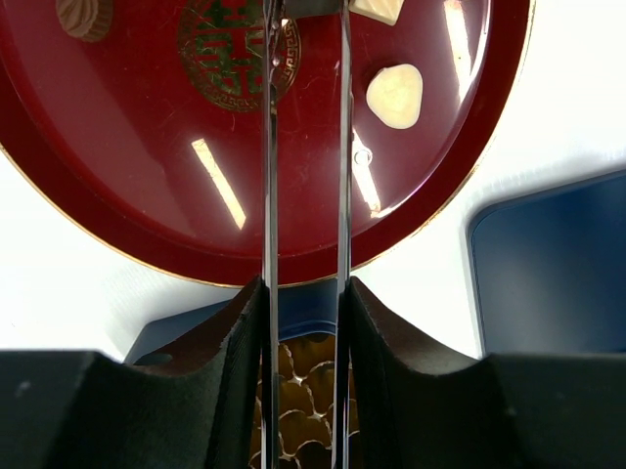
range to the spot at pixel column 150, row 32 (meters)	0.212
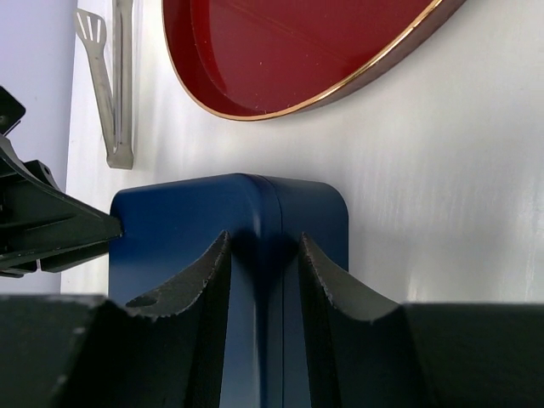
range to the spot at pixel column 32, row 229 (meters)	0.235
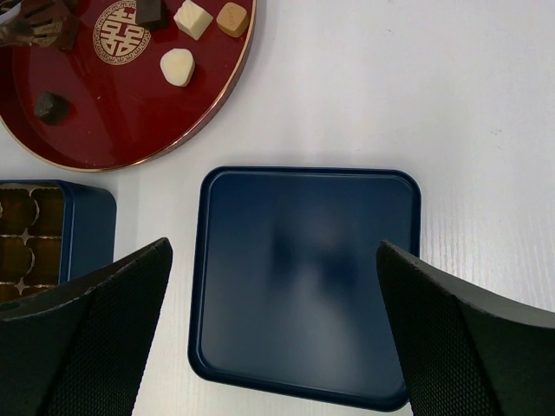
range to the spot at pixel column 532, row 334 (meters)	0.059
